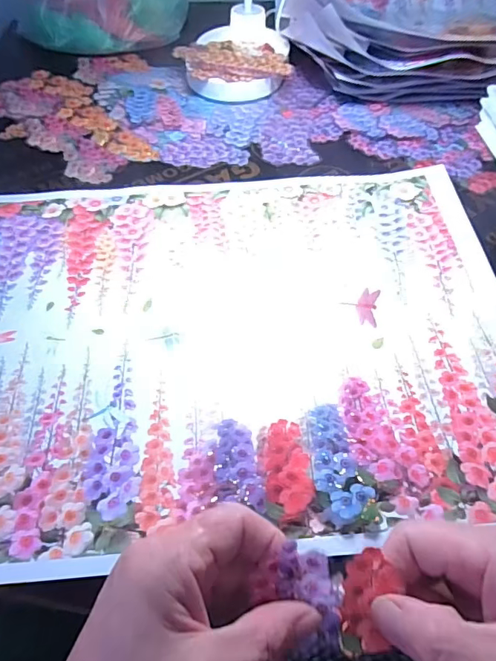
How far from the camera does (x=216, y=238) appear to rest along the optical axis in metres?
0.42

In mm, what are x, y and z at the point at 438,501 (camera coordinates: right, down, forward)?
(116, 104, 288)

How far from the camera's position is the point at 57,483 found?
11.68 inches

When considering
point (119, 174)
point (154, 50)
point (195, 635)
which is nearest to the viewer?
point (195, 635)

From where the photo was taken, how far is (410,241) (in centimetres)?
41.9

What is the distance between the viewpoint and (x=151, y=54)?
2.091ft

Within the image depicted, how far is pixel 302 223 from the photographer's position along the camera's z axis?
0.43 metres

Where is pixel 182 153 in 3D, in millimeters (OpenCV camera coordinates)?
(-69, -186, 497)

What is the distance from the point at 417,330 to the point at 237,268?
15.4cm

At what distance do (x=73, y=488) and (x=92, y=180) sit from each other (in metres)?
0.31

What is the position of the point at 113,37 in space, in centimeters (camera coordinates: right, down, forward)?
(-17.2, -37.7, 60.9)

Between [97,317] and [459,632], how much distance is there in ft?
1.00

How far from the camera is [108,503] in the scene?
288mm

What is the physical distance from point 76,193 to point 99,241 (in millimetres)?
75

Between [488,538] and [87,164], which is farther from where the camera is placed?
[87,164]

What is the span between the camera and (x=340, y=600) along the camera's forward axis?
207 mm

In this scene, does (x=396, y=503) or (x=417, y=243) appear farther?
(x=417, y=243)

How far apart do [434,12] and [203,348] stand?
1.908 ft

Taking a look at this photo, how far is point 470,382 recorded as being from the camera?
0.34m

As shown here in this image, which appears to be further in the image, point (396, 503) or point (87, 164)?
point (87, 164)

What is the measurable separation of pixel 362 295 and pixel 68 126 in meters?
0.39

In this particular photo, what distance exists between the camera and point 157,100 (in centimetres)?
55.1

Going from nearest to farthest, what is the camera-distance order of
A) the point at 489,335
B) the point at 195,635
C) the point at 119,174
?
1. the point at 195,635
2. the point at 489,335
3. the point at 119,174
